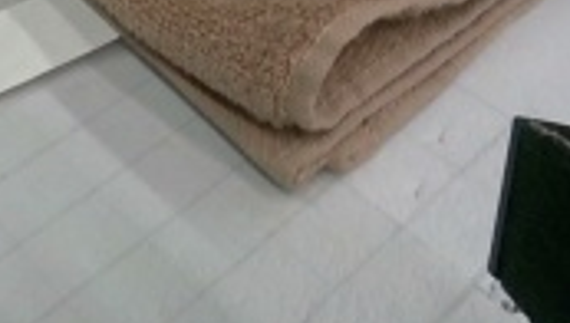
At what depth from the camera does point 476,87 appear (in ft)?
0.683

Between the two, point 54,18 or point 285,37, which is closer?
point 285,37

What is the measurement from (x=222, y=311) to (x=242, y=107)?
0.163 ft

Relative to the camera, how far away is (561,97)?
0.683 feet

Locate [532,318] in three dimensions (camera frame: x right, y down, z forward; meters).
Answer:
(0.031, 0.020, 0.102)

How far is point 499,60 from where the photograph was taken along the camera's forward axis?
0.215m

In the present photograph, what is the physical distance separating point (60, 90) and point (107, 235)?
2.00 inches

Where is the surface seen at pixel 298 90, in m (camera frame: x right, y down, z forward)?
(0.002, -0.016, 0.164)

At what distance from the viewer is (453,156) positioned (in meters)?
0.192

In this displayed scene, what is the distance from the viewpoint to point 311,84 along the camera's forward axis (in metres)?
0.163

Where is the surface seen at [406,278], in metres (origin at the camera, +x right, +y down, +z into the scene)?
(0.026, 0.026, 0.170)

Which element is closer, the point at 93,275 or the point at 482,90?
the point at 93,275

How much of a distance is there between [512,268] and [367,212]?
7.6 centimetres

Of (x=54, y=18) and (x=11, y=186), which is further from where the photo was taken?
(x=54, y=18)

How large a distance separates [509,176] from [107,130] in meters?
0.114

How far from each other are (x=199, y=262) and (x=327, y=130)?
4.5 centimetres

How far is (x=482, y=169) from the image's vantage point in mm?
191

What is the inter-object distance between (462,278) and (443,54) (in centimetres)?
6.2

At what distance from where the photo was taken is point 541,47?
220mm

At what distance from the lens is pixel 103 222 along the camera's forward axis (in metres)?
0.170

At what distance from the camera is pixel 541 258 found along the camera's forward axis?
9.9 cm
